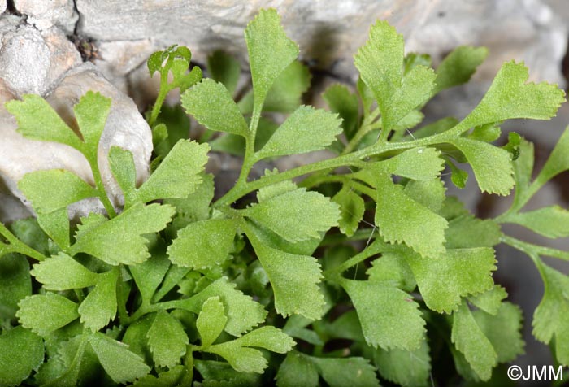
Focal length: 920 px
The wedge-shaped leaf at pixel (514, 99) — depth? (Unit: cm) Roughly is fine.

11

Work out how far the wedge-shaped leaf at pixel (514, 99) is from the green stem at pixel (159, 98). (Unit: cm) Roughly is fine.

4

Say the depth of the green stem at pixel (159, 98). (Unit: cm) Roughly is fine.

12

